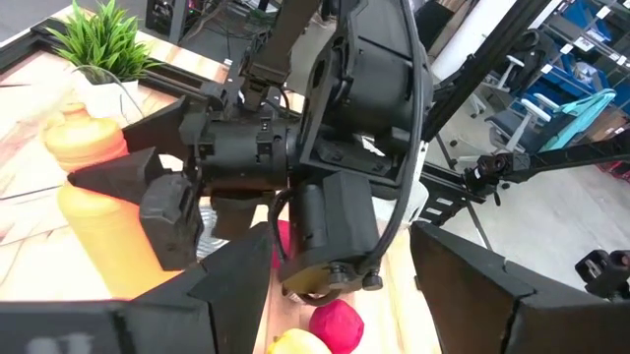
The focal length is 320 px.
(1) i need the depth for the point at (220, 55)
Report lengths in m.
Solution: Roughly 2.057 m.
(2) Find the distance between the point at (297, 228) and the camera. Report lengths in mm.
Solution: Roughly 192 mm.
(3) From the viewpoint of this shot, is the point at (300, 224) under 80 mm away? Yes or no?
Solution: No
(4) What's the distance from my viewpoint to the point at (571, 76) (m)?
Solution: I'd estimate 3.653 m.
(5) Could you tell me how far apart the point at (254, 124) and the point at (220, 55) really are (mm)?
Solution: Just about 2059 mm.
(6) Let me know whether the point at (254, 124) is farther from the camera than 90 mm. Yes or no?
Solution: Yes
